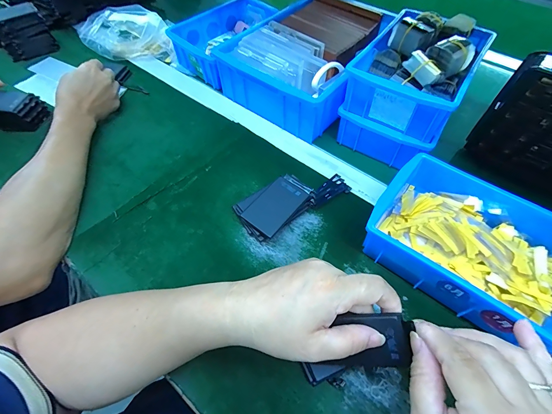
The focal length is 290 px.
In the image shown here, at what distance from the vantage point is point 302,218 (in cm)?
37.0

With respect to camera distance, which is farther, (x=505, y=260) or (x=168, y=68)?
(x=168, y=68)

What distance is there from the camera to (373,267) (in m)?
0.334

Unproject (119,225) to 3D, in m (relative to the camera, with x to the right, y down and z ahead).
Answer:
(-0.196, 0.023, 0.362)

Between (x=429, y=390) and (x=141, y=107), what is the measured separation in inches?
21.02

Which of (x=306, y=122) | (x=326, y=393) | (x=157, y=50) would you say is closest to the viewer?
(x=326, y=393)

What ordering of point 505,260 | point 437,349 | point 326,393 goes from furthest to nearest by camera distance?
point 505,260
point 326,393
point 437,349

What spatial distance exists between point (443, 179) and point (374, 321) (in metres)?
0.234

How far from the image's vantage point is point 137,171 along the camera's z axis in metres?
0.414

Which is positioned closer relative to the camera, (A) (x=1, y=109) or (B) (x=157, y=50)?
(A) (x=1, y=109)

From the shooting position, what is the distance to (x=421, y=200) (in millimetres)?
344

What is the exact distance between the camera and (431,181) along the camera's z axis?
366 millimetres

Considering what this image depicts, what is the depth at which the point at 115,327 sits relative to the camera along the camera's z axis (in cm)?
22.9

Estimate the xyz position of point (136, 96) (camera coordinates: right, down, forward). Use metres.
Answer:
(-0.250, -0.197, 0.517)

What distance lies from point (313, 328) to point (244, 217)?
177 millimetres

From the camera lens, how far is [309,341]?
0.188 m

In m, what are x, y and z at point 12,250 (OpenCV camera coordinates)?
(-0.264, 0.044, 0.290)

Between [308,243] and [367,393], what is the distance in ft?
0.523

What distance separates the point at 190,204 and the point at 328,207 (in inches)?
7.14

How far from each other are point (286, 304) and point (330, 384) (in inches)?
5.16

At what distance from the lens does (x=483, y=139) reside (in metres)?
0.404

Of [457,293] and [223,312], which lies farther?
[457,293]

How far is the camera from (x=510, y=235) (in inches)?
12.76
